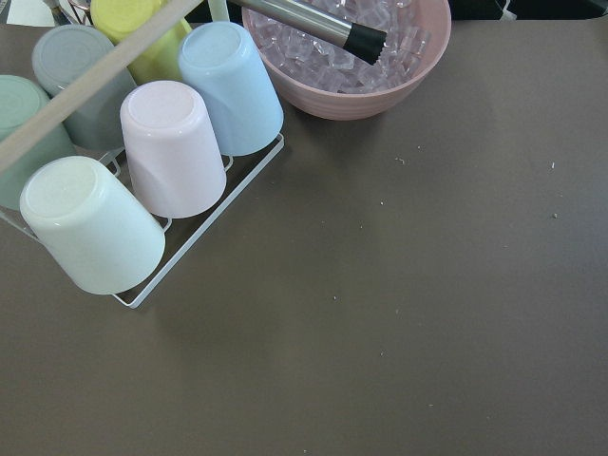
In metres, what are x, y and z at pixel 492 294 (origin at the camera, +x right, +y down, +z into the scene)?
(0.181, 0.061, 0.426)

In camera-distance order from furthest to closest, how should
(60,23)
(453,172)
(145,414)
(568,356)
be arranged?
(60,23)
(453,172)
(568,356)
(145,414)

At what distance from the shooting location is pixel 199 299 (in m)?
0.412

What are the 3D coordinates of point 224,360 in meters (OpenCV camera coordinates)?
(-0.071, 0.116, 0.395)

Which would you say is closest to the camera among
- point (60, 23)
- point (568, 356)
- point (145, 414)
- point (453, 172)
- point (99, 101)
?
point (99, 101)

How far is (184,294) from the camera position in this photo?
41.3cm

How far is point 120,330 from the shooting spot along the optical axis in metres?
0.400

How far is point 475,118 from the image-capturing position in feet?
1.616

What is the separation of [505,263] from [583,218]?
0.103 m

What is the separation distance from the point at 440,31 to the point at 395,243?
209 millimetres

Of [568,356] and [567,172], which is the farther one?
[567,172]

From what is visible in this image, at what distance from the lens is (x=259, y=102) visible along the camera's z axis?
34.0cm

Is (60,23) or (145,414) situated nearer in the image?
(145,414)

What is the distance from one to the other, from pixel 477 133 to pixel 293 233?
23.4 cm

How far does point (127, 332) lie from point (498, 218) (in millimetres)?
377

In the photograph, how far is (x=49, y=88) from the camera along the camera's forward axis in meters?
0.307

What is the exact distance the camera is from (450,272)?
16.98 inches

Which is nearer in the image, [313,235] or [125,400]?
[125,400]

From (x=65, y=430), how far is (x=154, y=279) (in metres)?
0.144

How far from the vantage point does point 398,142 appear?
478 millimetres

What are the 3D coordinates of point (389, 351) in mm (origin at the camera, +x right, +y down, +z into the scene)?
(77, 110, 404)

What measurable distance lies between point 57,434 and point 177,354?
4.50 inches

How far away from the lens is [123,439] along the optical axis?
0.370 metres
